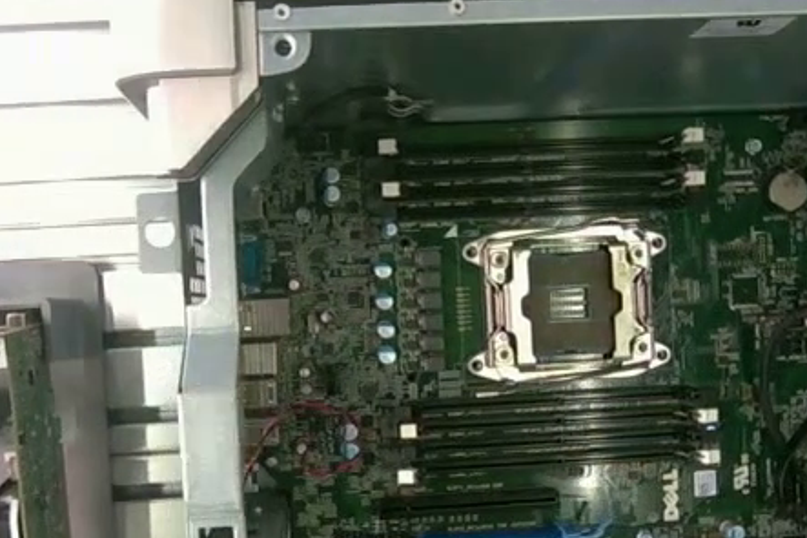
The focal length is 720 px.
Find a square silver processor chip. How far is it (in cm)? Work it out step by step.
Pixel: (567, 290)
Opposite edges: (486, 305), (651, 297)
Size in the image = sqrt((651 - 486)**2 + (305 - 297)**2) = 165 px
Physical size ~ 8.3 cm
Distance = focal length * physical size / size in the image = 720 * 8.3 / 165 = 36.2 cm
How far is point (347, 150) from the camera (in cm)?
35.2
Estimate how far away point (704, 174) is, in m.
0.341
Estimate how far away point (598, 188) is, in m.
0.354
